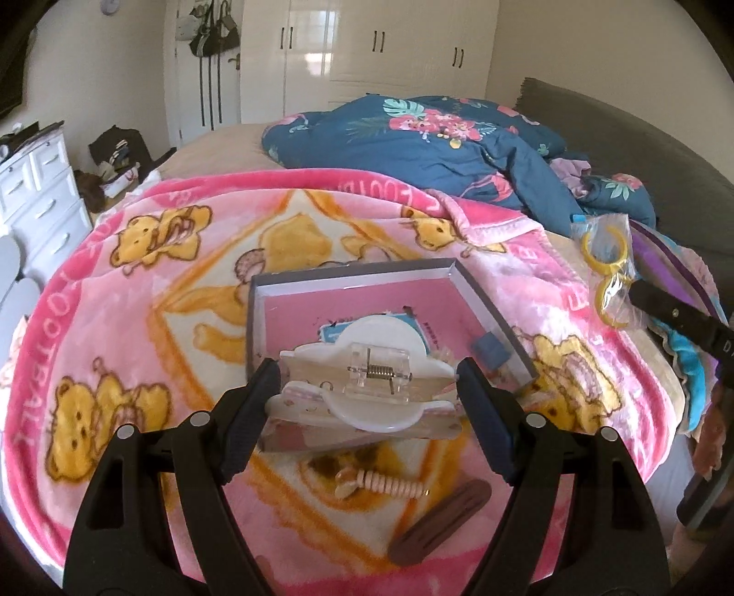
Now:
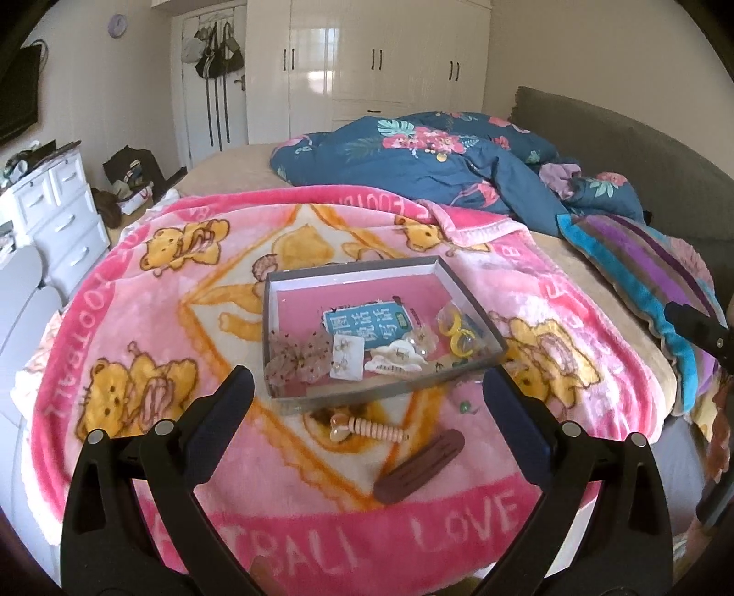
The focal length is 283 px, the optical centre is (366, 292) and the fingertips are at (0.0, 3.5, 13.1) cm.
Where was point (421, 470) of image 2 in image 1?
[442, 526]
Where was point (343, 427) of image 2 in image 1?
[351, 482]
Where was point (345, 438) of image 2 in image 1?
[351, 493]
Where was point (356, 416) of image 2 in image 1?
[366, 468]
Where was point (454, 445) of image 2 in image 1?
[480, 497]
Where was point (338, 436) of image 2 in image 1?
[344, 491]
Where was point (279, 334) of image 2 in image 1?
[266, 354]
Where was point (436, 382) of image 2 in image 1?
[458, 420]
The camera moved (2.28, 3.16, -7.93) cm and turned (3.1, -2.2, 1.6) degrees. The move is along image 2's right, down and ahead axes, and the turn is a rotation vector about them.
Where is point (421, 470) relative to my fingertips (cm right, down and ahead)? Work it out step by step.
In image 1: (442, 526)
Lens distortion: too large to triangulate
Depth by eye ≈ 24.1 cm
Right of the camera ≈ 5.5 cm
Down from the camera ≈ 18.0 cm
From the fingertips = (right, down, depth) - fingertips = (5.5, 18.0, 24.1) - (0.0, 3.5, 13.1) = (5.5, 14.5, 11.0) cm
Between the fingers? no
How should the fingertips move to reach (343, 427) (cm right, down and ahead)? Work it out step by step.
In image 1: (351, 482)
Lens distortion: too large to triangulate
Depth by eye ≈ 27.0 cm
Right of the camera ≈ -2.4 cm
Down from the camera ≈ 14.0 cm
From the fingertips = (right, down, depth) - fingertips = (-2.4, 14.0, 27.0) - (0.0, 3.5, 13.1) = (-2.4, 10.5, 13.9) cm
Between the fingers? no
